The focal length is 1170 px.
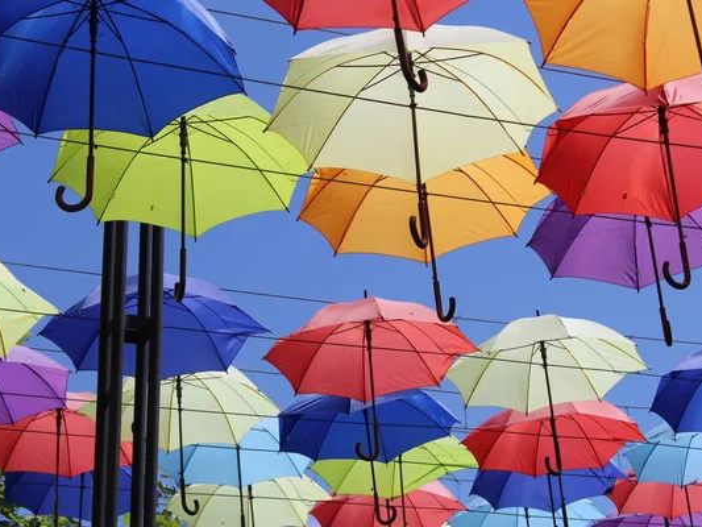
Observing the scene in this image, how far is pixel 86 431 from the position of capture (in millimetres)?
10410

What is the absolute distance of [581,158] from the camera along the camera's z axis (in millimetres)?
6645

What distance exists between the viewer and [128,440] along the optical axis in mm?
10430

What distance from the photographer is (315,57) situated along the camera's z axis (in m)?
6.47

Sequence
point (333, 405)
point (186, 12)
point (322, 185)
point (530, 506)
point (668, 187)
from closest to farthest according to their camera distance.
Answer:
point (186, 12), point (668, 187), point (322, 185), point (333, 405), point (530, 506)

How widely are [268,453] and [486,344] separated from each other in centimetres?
254

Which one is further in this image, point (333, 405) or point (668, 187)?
point (333, 405)

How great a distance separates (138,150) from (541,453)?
5.23 m

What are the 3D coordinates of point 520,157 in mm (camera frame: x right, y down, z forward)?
(1116, -696, 7686)

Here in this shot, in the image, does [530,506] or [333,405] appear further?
[530,506]

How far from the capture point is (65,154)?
7.21 meters

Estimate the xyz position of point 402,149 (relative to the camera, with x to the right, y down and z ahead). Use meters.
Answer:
(0.30, -0.66, 6.73)

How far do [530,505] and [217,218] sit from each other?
5886 millimetres

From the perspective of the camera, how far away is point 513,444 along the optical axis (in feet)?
34.1

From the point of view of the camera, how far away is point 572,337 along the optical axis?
919cm

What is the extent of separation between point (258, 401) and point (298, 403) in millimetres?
361

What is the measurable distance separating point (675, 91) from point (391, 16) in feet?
5.41

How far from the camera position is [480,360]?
383 inches

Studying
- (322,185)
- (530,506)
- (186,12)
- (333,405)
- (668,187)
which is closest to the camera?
(186,12)

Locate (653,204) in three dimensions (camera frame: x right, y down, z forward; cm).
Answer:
(173, -33, 669)

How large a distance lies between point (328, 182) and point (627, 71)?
2.69 metres

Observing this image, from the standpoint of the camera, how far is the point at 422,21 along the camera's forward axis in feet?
17.9

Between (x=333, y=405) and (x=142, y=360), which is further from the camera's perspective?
(x=333, y=405)
